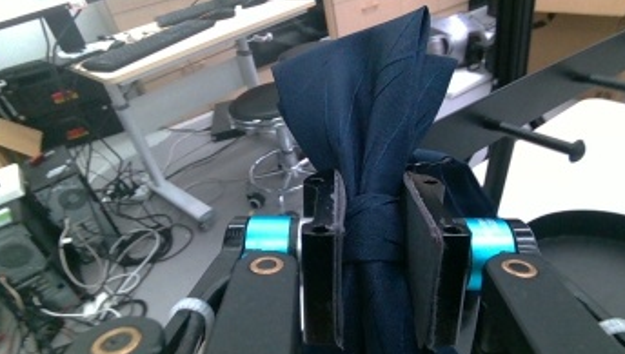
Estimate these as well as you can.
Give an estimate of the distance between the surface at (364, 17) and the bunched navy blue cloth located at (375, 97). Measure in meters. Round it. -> Best guess: 2.9m.
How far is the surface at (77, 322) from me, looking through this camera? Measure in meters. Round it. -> I'd say 1.2m.
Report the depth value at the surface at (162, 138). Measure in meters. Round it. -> 2.3m from the camera.
